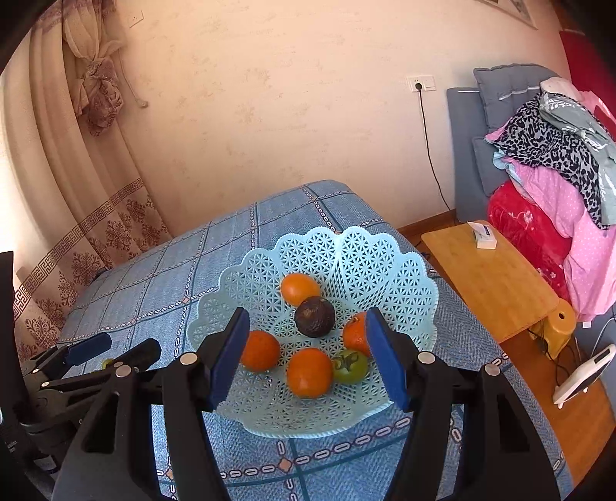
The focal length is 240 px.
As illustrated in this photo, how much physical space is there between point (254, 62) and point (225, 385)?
3.826ft

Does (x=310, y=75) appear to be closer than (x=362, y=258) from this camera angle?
No

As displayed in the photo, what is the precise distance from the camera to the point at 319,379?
0.154 m

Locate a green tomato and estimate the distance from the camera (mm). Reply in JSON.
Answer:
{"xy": [350, 365], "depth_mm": 150}

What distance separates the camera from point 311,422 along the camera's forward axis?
0.122 m

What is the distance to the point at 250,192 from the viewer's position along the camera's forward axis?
1130mm

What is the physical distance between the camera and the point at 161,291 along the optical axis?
0.366 metres

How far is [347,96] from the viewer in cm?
93.6

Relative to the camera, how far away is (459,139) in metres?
1.020

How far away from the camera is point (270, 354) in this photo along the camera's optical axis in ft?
0.600

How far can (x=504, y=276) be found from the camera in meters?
0.634

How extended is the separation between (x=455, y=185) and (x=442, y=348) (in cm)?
145.5

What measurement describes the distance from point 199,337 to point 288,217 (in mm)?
273

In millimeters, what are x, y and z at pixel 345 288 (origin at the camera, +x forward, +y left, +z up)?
(250, -43, -37)

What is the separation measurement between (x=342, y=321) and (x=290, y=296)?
0.194 ft

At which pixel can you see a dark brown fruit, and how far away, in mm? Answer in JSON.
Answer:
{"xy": [315, 316], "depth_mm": 202}

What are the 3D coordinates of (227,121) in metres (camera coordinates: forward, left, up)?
(0.924, 0.358, 0.602)

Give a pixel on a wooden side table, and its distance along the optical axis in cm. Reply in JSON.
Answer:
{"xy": [489, 278], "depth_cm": 66.0}

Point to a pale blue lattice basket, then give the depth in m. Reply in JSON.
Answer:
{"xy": [346, 251], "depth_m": 0.256}

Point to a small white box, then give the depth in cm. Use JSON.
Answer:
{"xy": [481, 234], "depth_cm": 76.9}

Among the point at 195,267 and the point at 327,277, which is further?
the point at 195,267

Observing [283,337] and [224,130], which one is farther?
[224,130]
